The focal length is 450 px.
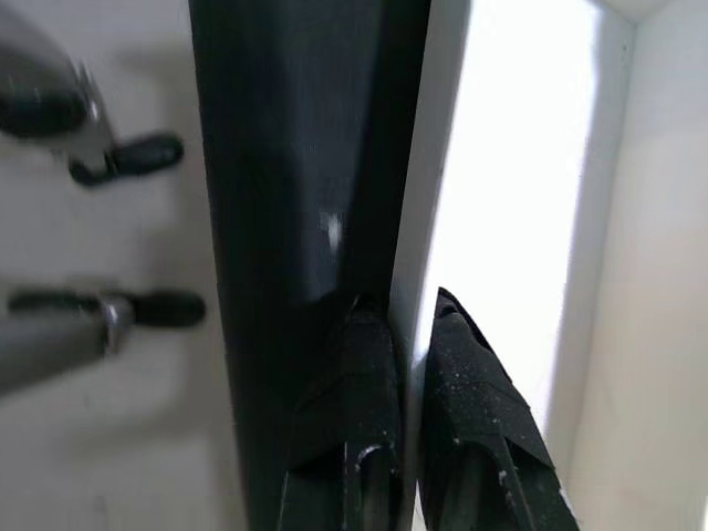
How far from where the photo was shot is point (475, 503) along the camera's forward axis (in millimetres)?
61

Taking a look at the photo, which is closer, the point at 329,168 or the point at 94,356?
the point at 329,168

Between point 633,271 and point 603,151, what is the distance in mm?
45

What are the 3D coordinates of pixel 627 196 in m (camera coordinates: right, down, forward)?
(0.100, -0.024, 0.164)

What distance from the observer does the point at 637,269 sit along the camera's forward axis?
0.517ft

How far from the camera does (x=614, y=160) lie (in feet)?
0.55

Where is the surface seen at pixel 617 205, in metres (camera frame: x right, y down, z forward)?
(0.097, -0.021, 0.166)

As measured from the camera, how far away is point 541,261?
0.15 m

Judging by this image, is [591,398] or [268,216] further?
[591,398]

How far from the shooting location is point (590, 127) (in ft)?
0.53

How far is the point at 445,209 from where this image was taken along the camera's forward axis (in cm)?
7.6

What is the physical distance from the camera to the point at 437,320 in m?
0.08

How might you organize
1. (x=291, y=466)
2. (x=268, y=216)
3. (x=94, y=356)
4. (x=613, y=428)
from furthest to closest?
(x=94, y=356) > (x=613, y=428) > (x=268, y=216) > (x=291, y=466)

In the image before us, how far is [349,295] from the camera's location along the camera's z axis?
0.342 feet

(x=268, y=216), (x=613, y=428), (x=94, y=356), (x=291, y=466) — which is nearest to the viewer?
(x=291, y=466)

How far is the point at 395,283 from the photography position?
89 mm

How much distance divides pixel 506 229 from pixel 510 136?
2.9 centimetres

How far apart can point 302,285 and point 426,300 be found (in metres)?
0.04

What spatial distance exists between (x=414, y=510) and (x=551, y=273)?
10.5 centimetres

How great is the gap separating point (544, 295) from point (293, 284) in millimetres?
93

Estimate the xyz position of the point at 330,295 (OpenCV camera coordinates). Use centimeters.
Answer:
(-0.6, 0.8, 10.4)

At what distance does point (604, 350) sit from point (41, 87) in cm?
43.4
